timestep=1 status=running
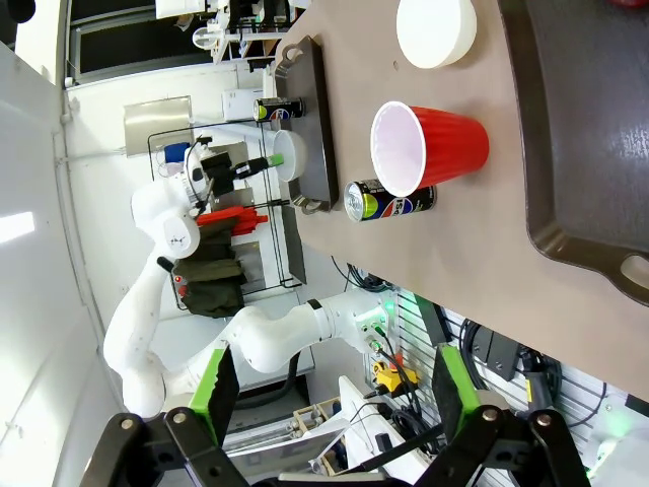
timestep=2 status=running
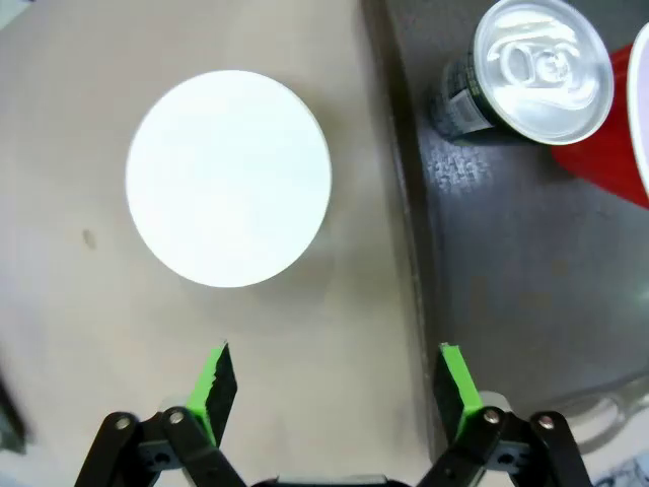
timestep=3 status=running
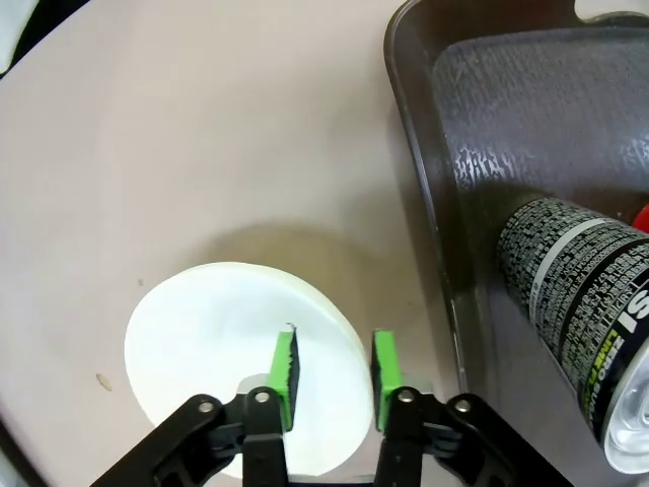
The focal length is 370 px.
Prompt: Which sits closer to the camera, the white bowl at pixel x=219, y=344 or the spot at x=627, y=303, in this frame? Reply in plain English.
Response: The spot at x=627, y=303 is in front.

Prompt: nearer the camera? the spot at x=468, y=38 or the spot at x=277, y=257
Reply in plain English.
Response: The spot at x=468, y=38.

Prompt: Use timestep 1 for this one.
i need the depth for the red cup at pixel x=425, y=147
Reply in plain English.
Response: 0.3 metres or so.

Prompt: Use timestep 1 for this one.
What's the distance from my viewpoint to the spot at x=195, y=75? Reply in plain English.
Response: About 3.7 metres from the camera.

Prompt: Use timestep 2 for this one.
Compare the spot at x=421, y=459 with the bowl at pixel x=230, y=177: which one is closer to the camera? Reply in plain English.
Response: The bowl at pixel x=230, y=177 is in front.

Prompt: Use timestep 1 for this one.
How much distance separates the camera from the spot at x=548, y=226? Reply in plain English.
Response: 0.3 metres from the camera.

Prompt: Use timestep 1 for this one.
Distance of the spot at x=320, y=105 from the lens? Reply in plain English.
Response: It's 0.7 metres away.

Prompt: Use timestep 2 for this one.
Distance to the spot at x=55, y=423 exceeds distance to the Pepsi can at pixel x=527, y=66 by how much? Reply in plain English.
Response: Just about 0.2 metres.

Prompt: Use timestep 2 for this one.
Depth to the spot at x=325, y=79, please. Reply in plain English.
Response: 0.2 metres from the camera.

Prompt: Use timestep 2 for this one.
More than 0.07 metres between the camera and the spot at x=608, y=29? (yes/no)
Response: Yes.

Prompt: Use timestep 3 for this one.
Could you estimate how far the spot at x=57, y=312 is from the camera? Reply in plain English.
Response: 0.2 metres or so.

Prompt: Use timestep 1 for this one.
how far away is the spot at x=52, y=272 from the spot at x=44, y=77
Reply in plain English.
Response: Just about 2.0 metres.

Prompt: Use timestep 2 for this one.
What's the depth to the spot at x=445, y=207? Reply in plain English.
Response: The depth is 0.2 metres.

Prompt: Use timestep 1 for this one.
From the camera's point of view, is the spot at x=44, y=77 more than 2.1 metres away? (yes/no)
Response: Yes.

